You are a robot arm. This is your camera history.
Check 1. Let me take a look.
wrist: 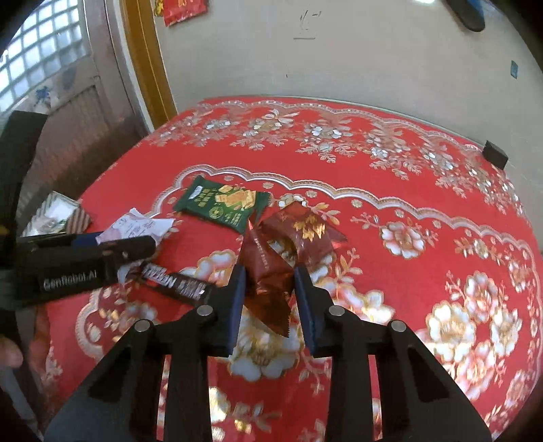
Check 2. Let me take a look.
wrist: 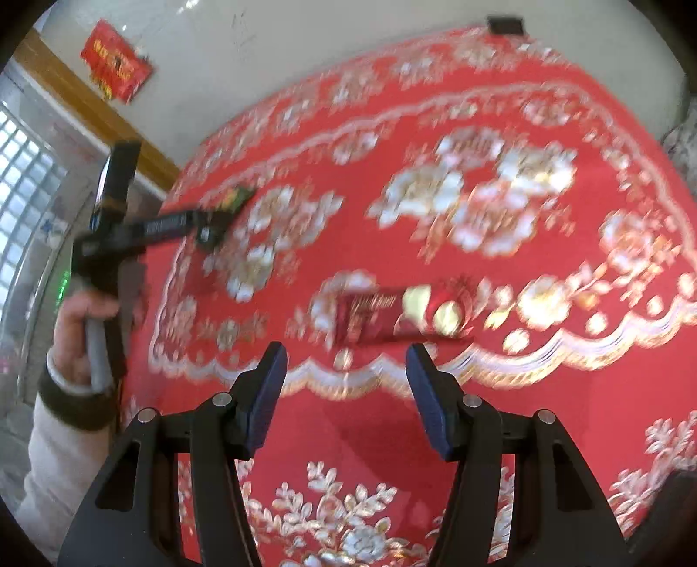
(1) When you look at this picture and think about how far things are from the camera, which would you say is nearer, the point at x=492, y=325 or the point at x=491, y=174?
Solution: point at x=492, y=325
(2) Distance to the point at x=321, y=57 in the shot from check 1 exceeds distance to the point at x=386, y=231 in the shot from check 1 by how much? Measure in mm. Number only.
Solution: 179
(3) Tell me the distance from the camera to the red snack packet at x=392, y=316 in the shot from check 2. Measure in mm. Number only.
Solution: 145
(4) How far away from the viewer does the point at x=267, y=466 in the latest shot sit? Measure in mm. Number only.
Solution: 147
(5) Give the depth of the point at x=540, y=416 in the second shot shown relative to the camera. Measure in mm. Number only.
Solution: 60
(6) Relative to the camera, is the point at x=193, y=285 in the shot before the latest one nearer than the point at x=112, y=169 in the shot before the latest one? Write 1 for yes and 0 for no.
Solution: 1
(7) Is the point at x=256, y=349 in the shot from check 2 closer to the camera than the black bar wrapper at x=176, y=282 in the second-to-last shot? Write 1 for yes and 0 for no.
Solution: 0
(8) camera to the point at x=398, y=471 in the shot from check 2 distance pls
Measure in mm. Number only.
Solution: 115
